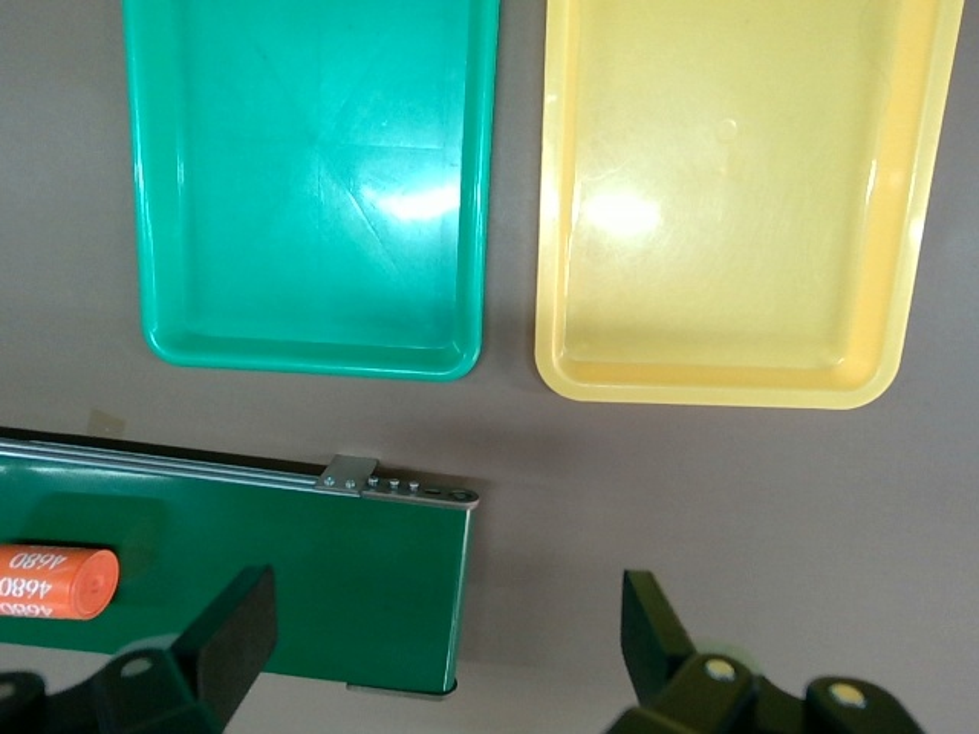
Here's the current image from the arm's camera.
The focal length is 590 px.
what's the side-to-side gap from the fingers to the green tray located at (314, 184)

4.7 in left

what's the side-to-side gap from the fingers to the yellow tray located at (735, 199)

7.5 in right

From the tips of the fingers, how far forward along the approach axis is the green tray located at (314, 184)?

11.7 in

How far to go forward till I'm level with the yellow tray located at (735, 199)?

11.2 in

Vertically, in the tool's frame, how far is it from the tool tip's line to the green tray located at (314, 184)?

6.5 in up

